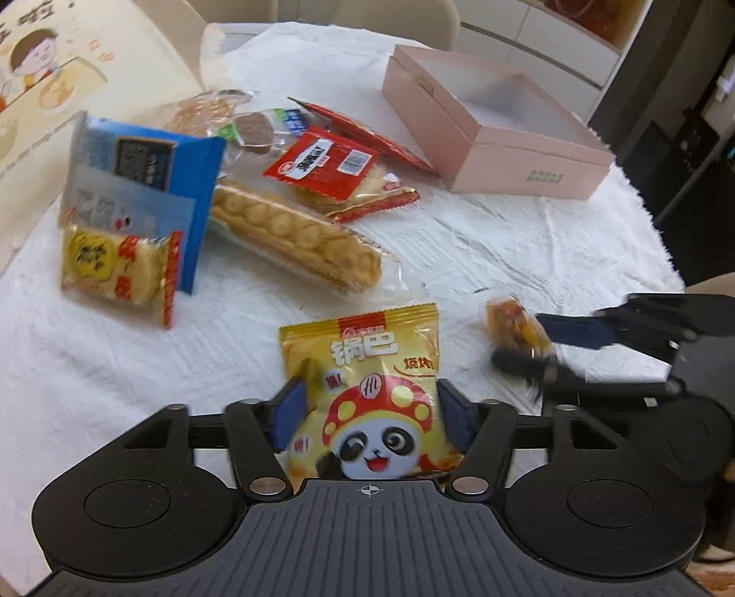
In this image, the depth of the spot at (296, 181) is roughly 8 in.
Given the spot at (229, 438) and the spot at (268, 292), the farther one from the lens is the spot at (268, 292).
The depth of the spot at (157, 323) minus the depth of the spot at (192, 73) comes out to -4 in.
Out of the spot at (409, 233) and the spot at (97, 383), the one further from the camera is the spot at (409, 233).
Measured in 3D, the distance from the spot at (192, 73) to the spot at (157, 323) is 11 in.
